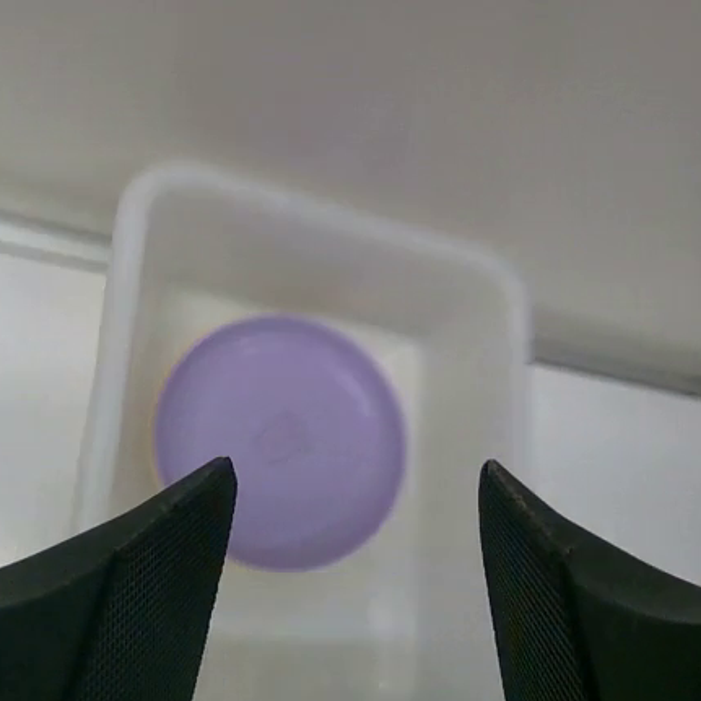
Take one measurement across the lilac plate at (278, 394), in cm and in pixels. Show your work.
Real size ≈ 20.0 cm
Edges: (195, 345), (374, 532)
Apparent size = √((374 - 195)² + (532 - 345)²) = 259 px
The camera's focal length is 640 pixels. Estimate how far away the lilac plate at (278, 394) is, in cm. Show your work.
Distance = focal length · real size / apparent size = 640 · 20.0 / 259 = 49.4 cm
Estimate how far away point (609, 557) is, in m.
0.09
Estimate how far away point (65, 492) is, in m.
0.45
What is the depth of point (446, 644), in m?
0.51
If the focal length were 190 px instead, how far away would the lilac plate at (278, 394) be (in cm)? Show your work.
Distance = focal length · real size / apparent size = 190 · 20.0 / 259 = 14.7 cm
